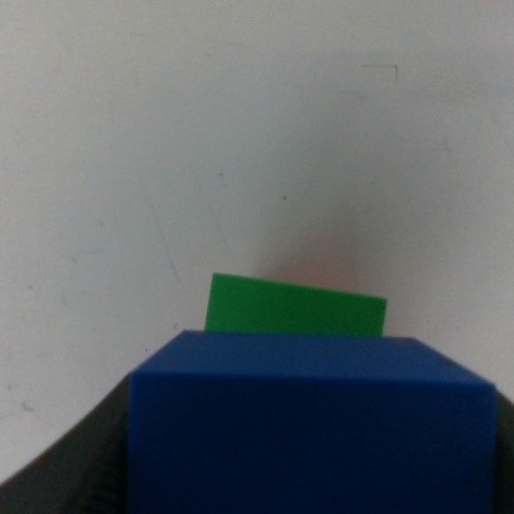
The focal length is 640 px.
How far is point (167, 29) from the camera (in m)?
0.292
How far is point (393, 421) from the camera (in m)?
0.113
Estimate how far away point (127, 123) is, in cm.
28.8
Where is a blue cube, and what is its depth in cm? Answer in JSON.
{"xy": [287, 423], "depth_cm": 11.4}
